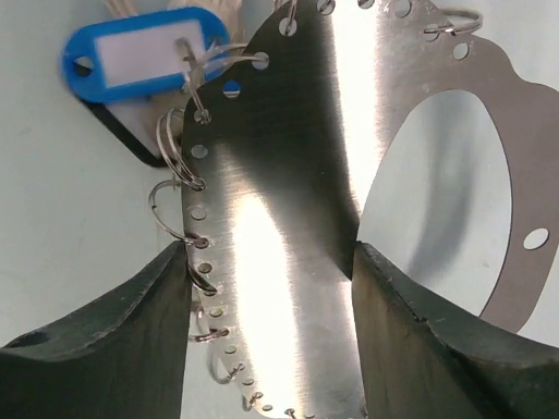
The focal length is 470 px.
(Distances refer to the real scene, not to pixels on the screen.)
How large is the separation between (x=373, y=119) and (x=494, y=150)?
0.09 meters

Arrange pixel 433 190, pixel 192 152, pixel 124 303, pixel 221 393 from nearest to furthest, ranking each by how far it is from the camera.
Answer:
1. pixel 124 303
2. pixel 192 152
3. pixel 433 190
4. pixel 221 393

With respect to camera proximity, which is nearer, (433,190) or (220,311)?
(220,311)

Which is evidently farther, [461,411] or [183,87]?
[183,87]

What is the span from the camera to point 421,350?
0.258 ft

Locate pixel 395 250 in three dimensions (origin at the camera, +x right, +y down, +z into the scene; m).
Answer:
(0.049, 0.017, 0.200)

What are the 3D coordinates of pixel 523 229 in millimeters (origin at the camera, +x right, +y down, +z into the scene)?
(81, 6, 155)

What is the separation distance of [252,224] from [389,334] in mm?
52

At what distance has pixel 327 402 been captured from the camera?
0.540 ft

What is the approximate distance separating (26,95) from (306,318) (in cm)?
11.3

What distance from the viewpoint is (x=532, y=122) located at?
138 millimetres

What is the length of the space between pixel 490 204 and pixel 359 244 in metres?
0.09

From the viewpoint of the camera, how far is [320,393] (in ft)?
0.53

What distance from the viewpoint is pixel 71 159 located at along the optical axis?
6.15 inches

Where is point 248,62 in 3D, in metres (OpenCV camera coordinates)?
(-0.008, -0.036, 0.115)

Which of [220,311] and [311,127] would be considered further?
[220,311]

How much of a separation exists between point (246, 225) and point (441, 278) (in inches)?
4.52

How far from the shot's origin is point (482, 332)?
7.9 cm

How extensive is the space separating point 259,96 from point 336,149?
26mm

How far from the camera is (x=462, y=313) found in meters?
0.09

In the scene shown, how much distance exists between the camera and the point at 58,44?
0.14 metres

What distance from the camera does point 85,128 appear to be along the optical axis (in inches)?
6.03

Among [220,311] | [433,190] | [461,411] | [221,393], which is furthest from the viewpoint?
[221,393]
